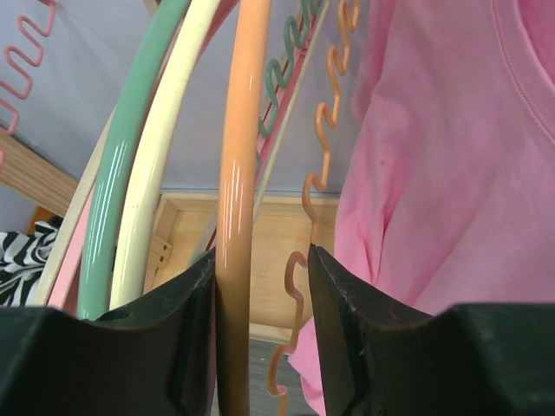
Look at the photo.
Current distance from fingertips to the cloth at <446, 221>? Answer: 205 millimeters.
